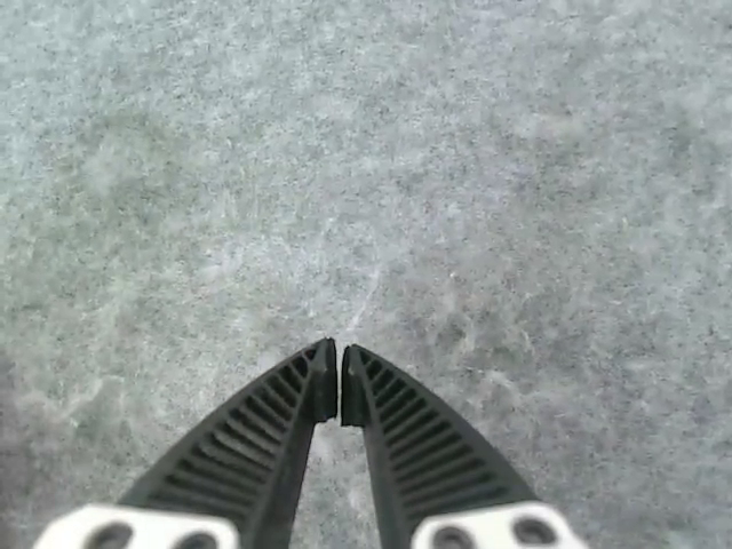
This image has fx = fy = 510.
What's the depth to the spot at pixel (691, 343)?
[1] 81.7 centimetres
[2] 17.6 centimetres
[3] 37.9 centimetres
[2] 17.6 centimetres
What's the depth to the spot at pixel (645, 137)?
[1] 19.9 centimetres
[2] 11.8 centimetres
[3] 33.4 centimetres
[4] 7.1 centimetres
[1] 19.9 centimetres
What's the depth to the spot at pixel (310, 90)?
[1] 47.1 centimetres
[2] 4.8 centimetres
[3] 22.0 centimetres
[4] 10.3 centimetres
[3] 22.0 centimetres
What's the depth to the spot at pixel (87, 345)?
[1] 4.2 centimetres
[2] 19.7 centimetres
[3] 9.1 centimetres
[2] 19.7 centimetres
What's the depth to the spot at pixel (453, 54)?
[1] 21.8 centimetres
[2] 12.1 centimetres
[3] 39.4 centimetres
[1] 21.8 centimetres
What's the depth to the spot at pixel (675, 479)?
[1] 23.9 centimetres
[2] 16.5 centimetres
[2] 16.5 centimetres
